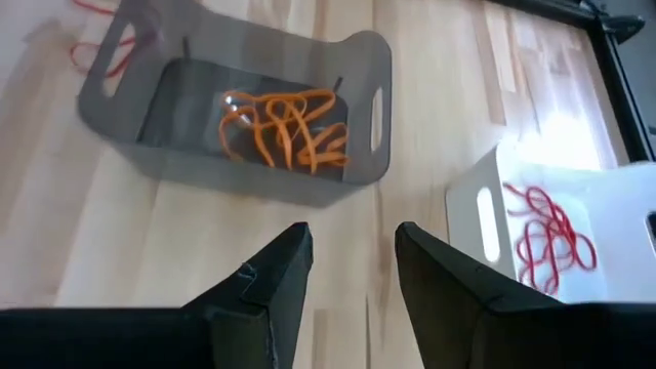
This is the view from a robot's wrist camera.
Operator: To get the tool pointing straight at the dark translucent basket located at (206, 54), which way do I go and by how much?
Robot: 12.2 centimeters to the left, 5.8 centimeters up
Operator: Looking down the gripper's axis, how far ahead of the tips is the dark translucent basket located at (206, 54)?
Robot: 23.1 centimeters
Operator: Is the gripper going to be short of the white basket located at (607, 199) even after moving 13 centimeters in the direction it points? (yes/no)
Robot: Yes
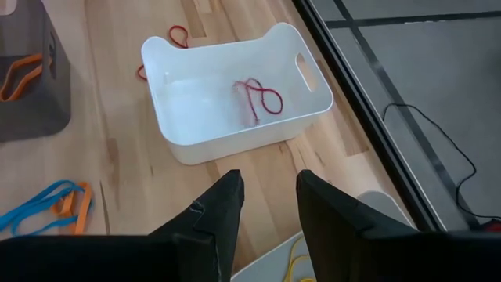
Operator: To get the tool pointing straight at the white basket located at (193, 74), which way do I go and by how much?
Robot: 8.9 centimeters to the left, 1.7 centimeters up
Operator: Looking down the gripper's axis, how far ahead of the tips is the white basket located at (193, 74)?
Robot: 26.4 centimeters
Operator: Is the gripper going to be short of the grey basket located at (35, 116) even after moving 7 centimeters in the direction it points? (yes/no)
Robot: Yes
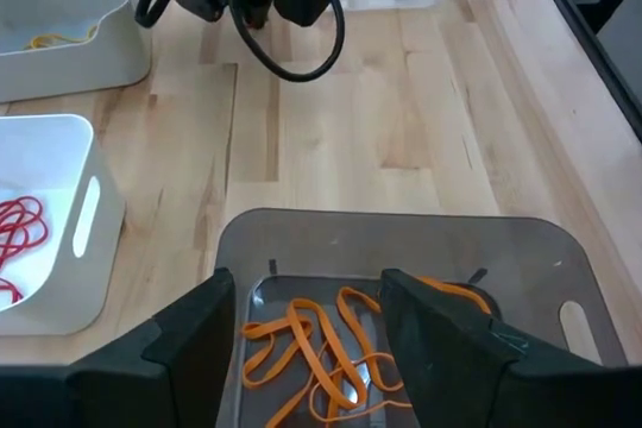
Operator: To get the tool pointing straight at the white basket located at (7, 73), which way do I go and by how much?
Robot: 26.1 centimeters to the left, 6.1 centimeters up
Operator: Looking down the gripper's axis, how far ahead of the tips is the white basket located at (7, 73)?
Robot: 28.4 centimeters
